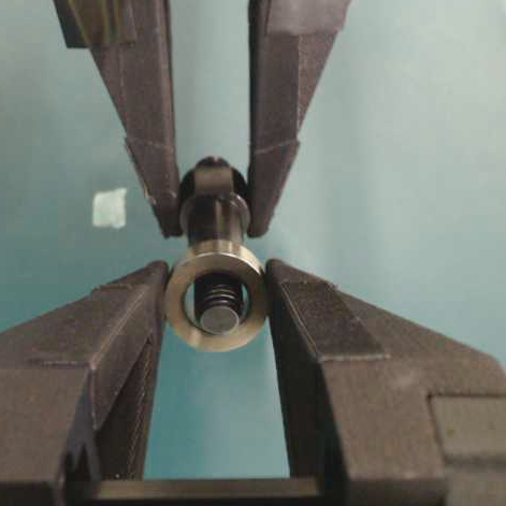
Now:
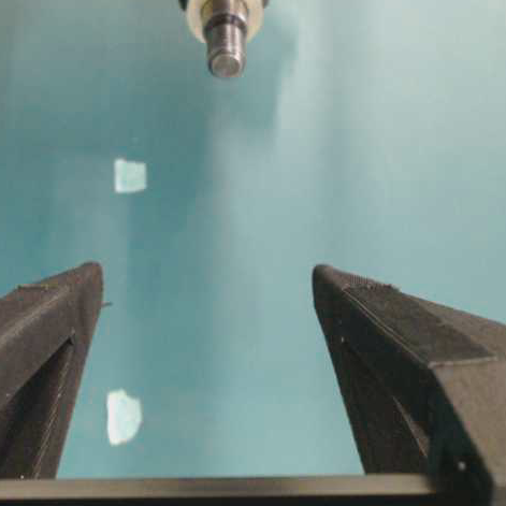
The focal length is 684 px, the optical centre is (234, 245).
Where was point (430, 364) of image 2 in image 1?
on the gripper
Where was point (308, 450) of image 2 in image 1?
out of view
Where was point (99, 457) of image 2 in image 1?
out of view
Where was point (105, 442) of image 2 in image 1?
out of view
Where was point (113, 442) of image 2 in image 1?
out of view
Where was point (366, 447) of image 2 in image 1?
on the gripper
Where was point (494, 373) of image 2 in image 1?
on the gripper
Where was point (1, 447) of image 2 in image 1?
on the gripper
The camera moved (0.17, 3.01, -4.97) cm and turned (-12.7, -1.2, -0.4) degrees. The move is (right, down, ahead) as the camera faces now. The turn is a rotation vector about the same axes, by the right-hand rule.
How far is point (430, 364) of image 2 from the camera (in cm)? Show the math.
Same point in image 1: it moves with the camera, so can't triangulate
Depth ~ 8.3 cm
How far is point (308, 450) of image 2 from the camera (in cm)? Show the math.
Same point in image 1: out of view, so can't triangulate
Depth ~ 25.2 cm
